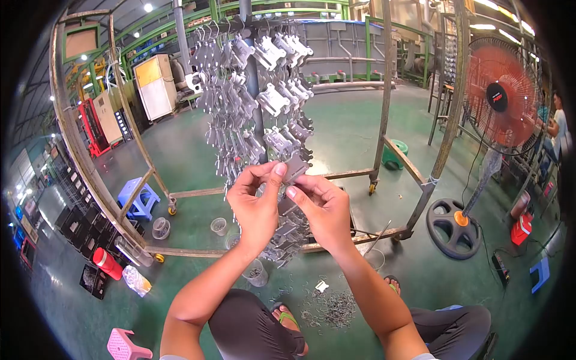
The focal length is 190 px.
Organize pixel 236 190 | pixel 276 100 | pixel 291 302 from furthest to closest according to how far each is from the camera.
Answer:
pixel 291 302
pixel 276 100
pixel 236 190

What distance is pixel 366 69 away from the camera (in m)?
3.36

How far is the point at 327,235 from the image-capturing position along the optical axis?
26.6cm

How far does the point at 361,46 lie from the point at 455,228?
370.4 cm

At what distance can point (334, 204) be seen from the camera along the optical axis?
273mm

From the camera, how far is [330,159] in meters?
1.55

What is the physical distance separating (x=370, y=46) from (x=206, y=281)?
443.2 centimetres

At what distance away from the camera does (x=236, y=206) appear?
0.26 meters

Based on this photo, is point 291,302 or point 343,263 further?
point 291,302

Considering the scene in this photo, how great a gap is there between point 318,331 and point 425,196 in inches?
28.21

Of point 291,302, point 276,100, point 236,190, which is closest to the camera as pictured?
point 236,190

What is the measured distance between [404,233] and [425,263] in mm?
224

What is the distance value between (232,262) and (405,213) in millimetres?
1157

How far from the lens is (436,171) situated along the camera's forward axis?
52.2 centimetres

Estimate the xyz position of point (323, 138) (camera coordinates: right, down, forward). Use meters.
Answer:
(0.343, -0.424, 1.920)

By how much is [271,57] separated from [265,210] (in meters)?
0.24

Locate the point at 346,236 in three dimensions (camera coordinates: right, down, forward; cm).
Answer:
(8.6, 9.1, 26.8)

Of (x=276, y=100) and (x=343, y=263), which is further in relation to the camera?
(x=276, y=100)

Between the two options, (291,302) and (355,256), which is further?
(291,302)

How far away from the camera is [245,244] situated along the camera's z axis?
0.26 meters

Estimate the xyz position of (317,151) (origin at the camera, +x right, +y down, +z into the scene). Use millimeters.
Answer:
(250, -244, 1698)

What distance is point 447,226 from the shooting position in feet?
2.62

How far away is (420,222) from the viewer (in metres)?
0.91
